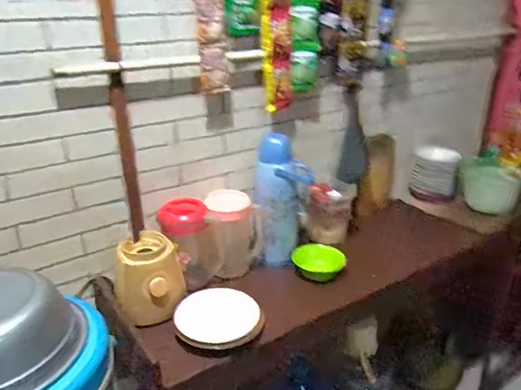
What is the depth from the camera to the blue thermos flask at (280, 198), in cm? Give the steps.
Opposite edges: (285, 134), (272, 266)
Physical size across the line of sight ≈ 39.0 cm
Size in the image = √((285 - 272)² + (266 - 134)²) = 133 px
Focal length ≈ 460 px
Depth = focal length × physical size / size in the image = 460 × 39.0 / 133 = 134.9 cm
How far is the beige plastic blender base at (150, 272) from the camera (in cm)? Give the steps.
Opposite edges: (148, 229), (148, 326)
Physical size across the line of sight ≈ 24.4 cm
Size in the image = 326 - 229 = 97 px
Depth = focal length × physical size / size in the image = 460 × 24.4 / 97 = 115.7 cm
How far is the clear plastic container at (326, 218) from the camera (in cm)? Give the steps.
Opposite edges: (326, 183), (326, 245)
Physical size across the line of sight ≈ 20.4 cm
Size in the image = 245 - 183 = 62 px
Depth = focal length × physical size / size in the image = 460 × 20.4 / 62 = 151.4 cm
